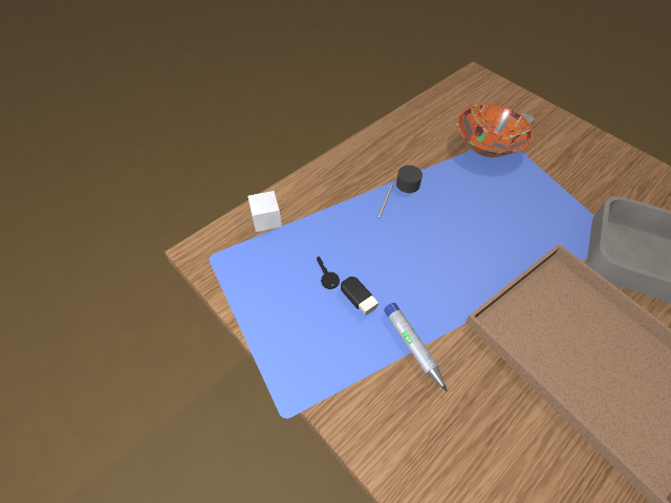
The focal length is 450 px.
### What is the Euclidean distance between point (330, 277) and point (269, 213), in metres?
0.126

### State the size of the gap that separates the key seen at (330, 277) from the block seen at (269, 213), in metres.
0.077

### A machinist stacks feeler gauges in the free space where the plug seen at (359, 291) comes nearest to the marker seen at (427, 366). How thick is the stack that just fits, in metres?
0.010

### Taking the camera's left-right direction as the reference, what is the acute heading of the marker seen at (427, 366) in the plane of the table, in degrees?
62

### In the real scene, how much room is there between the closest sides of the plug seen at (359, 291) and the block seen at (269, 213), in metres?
0.135

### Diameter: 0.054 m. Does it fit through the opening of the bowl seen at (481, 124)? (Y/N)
Y.

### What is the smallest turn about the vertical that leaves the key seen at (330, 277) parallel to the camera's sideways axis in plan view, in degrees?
74

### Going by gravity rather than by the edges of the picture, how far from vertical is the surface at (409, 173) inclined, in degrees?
90

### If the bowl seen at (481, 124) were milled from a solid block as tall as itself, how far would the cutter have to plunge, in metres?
0.034

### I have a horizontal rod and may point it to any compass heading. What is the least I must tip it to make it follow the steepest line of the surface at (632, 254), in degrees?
0

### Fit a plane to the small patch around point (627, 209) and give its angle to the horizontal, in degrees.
90

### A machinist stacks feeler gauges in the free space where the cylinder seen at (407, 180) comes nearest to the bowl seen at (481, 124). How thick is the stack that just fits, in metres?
0.095

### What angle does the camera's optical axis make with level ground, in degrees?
55

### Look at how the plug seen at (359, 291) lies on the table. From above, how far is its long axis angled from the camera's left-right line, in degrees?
53

